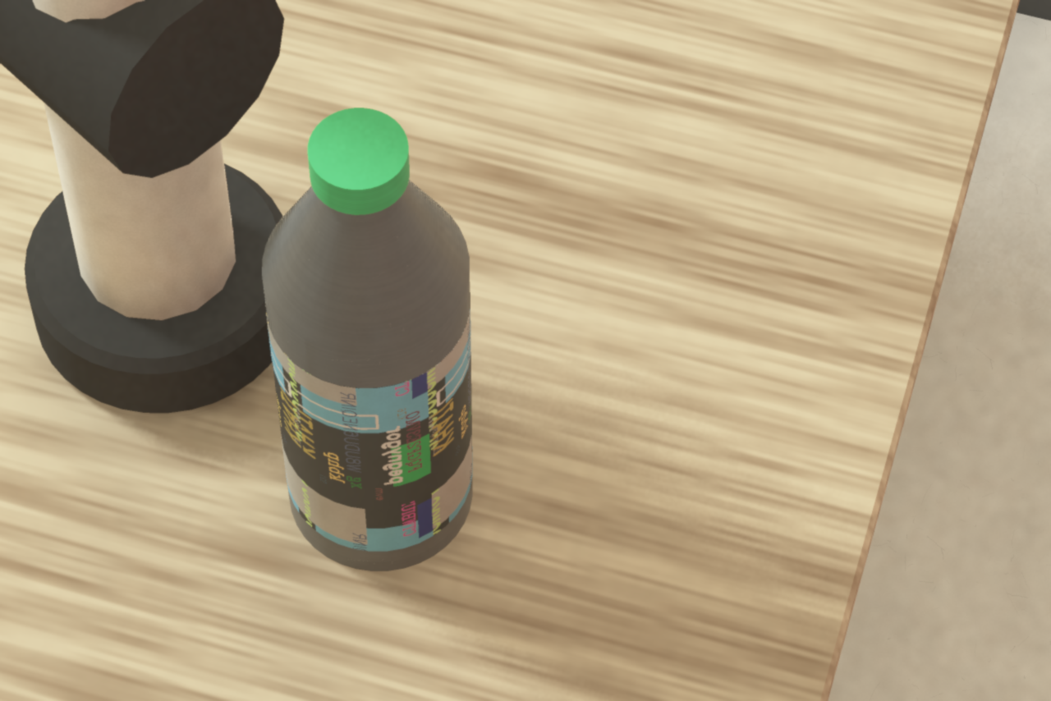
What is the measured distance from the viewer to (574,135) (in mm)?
1133

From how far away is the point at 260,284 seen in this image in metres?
1.054

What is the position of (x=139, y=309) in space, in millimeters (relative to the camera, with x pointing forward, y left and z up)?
(1041, 136, 15)

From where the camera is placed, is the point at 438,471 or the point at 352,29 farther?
the point at 352,29

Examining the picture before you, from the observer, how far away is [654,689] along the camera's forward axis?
1.009 meters

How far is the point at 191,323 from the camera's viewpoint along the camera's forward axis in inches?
41.13

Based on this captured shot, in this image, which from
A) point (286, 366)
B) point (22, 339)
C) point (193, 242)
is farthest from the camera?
point (22, 339)

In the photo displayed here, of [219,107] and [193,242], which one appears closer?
[219,107]

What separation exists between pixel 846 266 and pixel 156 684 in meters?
0.300

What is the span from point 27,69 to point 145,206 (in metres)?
0.078

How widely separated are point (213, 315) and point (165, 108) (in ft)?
0.453

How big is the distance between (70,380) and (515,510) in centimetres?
16.8

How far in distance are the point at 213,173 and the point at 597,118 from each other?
0.193 meters

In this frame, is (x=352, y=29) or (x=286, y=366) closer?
(x=286, y=366)

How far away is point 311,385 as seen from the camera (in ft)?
3.071

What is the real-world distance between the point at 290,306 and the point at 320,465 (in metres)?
0.084

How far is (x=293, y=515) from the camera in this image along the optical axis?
1.042 m

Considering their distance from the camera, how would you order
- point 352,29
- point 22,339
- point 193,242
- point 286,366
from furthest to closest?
point 352,29 > point 22,339 > point 193,242 > point 286,366

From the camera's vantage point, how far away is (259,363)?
1.064 m

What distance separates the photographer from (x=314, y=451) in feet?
3.192

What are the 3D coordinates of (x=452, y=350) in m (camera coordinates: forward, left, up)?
(0.936, 0.023, 0.000)

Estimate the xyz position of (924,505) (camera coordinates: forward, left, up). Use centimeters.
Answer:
(195.6, -26.4, -10.2)

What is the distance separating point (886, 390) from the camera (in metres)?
1.073
